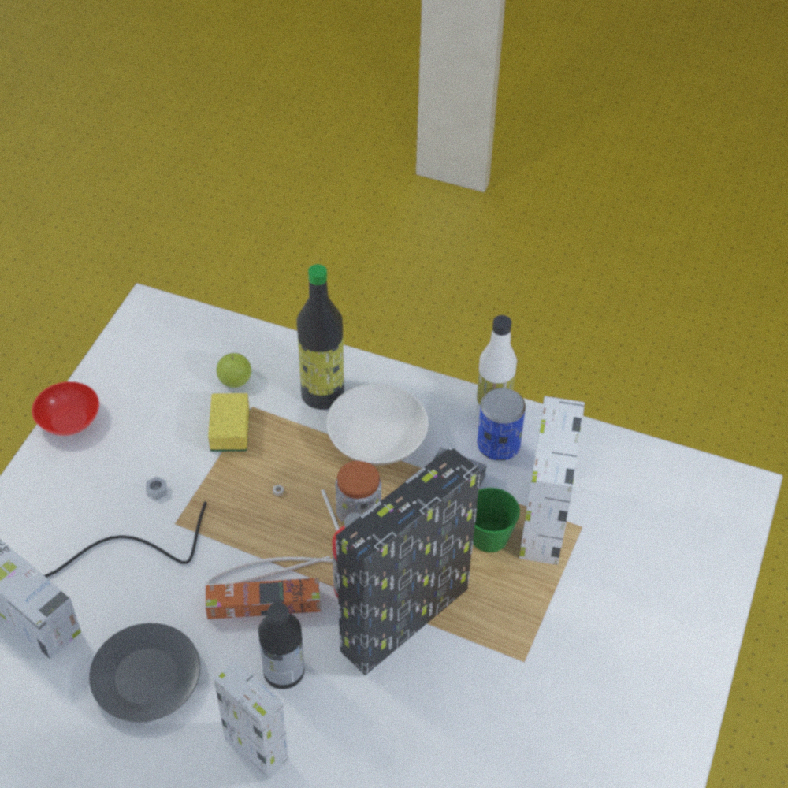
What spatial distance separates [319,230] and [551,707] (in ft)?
5.931

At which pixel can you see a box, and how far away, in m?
(551,480), 1.999 m

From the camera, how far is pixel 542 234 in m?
3.523

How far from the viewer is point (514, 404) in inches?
87.58

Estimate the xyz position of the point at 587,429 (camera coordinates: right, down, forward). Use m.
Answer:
(0.331, 0.061, 2.333)

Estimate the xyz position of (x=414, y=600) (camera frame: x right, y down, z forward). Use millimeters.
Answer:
(30, 301, 1992)

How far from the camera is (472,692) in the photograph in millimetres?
2015

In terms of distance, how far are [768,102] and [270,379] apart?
83.43 inches

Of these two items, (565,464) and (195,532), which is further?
(195,532)

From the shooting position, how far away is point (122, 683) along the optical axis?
6.601 feet

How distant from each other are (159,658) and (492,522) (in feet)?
1.859

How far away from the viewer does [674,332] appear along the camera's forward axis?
3309 mm

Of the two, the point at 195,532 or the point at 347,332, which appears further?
the point at 347,332

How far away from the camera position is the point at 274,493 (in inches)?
87.92

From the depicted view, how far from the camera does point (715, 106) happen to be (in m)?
3.866

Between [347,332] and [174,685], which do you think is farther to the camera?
[347,332]

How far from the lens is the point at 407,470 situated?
227.1 centimetres

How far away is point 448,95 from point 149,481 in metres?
1.583
